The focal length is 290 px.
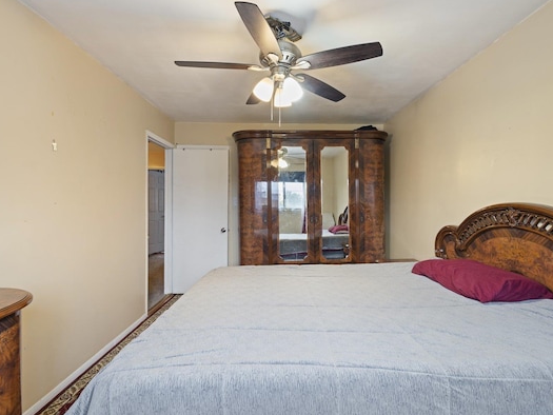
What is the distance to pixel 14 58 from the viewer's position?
164 cm

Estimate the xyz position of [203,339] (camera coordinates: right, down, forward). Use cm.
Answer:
(-27, 49, 110)

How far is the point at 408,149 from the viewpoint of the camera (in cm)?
321

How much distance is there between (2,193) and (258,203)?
223 cm

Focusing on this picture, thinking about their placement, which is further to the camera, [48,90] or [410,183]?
[410,183]

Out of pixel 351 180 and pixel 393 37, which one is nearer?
pixel 393 37

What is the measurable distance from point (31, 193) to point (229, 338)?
59.8 inches

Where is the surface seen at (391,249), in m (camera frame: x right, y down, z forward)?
(1.53, 0.55, 3.72)

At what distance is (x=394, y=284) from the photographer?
180 centimetres

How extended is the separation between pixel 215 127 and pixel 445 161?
2.91m

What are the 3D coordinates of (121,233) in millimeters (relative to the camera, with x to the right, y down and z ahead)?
(-1427, 240, 2771)

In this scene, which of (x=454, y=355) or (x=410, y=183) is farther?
(x=410, y=183)

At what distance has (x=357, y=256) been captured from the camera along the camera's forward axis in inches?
135

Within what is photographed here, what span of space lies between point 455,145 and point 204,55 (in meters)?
2.14

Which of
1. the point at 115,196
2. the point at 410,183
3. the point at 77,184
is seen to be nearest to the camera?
the point at 77,184

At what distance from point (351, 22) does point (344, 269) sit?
171 centimetres

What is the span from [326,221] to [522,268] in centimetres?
212

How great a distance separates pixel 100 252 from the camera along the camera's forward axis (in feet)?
8.01

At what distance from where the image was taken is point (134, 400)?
2.92 feet

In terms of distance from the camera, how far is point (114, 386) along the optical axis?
913mm

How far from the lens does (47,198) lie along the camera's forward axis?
189 centimetres

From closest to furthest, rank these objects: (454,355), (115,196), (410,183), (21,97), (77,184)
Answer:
(454,355) < (21,97) < (77,184) < (115,196) < (410,183)

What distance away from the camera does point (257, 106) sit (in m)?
3.36
